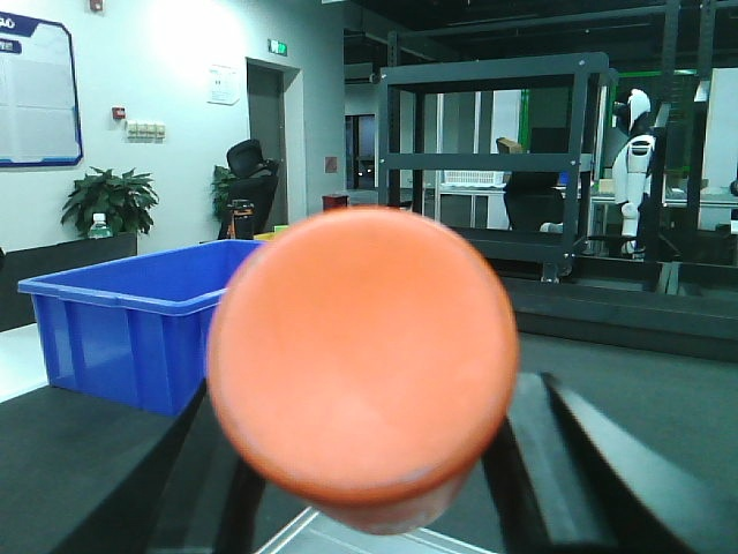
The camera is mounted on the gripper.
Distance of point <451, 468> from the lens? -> 3.0 inches
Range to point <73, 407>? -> 33.9 inches
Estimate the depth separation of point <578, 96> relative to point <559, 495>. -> 55.7 inches
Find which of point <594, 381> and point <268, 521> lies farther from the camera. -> Point <594, 381>
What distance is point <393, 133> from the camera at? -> 75.1 inches
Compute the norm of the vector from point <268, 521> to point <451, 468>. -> 22.9 inches
